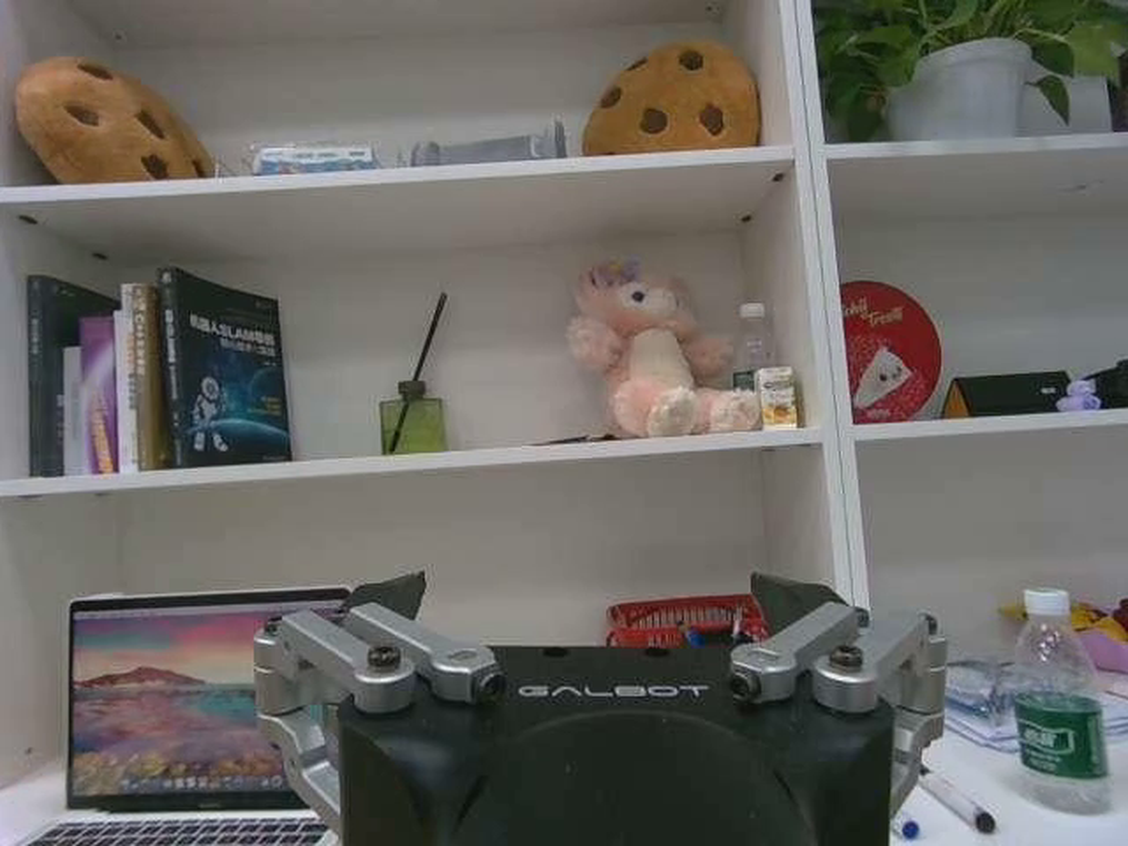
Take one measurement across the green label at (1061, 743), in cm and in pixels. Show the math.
Actual span ≈ 6.7 cm
Edges: (1061, 693), (1061, 776)
Span in the image = 776 - 693 = 83 px
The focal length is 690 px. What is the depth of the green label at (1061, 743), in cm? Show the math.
Distance from the camera = focal length * actual span / span in the image = 690 * 6.7 / 83 = 55.7 cm
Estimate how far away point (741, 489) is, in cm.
103.4
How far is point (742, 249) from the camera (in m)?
1.046
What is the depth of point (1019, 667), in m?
0.577
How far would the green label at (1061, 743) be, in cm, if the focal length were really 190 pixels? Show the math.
Distance from the camera = focal length * actual span / span in the image = 190 * 6.7 / 83 = 15.3 cm
